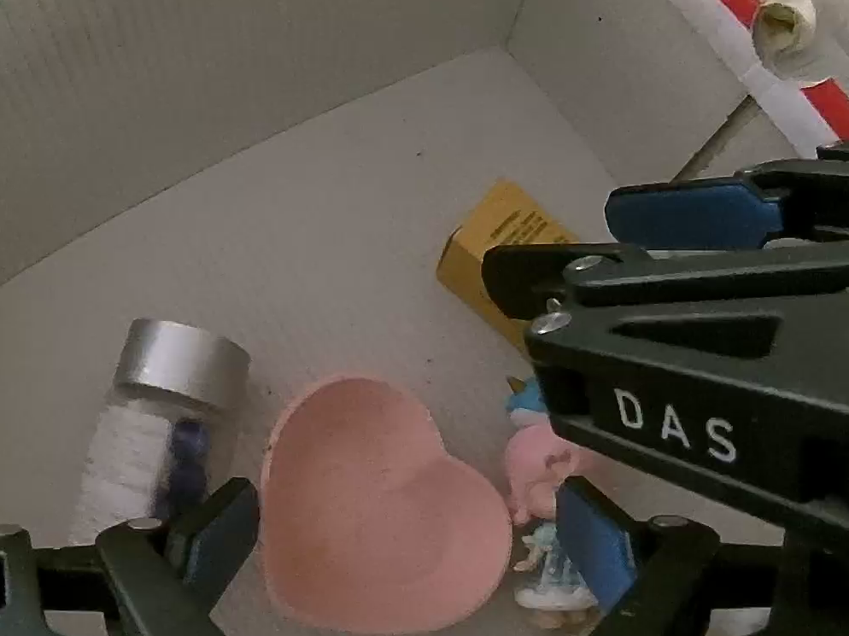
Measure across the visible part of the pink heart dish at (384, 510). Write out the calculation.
Physical size ~ 7.0 cm
Opposite edges: (386, 382), (386, 635)
Size in the image = 635 - 382 = 253 px
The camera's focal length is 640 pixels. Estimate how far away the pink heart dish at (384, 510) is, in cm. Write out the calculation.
Distance = focal length * physical size / size in the image = 640 * 7.0 / 253 = 17.7 cm
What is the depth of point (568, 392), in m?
0.095
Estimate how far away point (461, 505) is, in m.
0.173
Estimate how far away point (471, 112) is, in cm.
24.2
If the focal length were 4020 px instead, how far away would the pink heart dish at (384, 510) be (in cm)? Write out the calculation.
Distance = focal length * physical size / size in the image = 4020 * 7.0 / 253 = 111.2 cm
